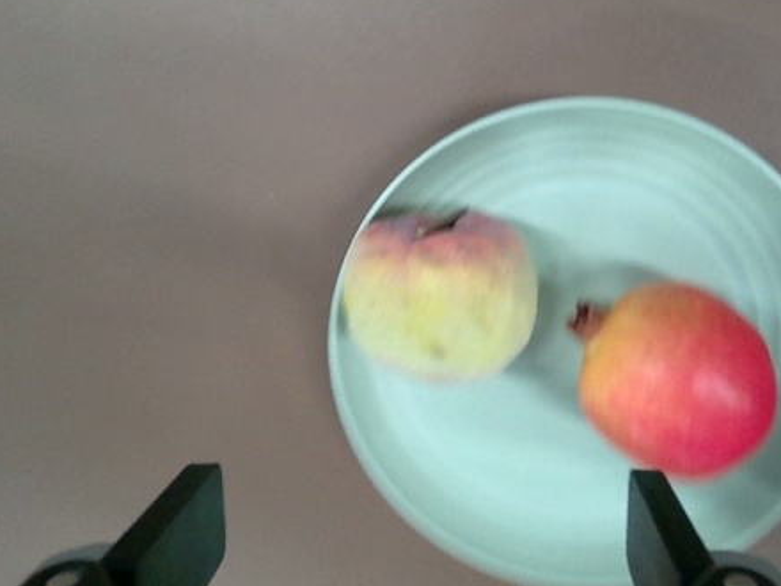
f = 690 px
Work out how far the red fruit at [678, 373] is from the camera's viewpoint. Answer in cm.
Approximately 24.8 cm

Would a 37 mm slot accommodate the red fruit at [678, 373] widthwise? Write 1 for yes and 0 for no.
0

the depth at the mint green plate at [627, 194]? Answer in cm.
Approximately 30.4 cm

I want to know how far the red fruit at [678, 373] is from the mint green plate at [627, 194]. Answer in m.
Approximately 0.088 m

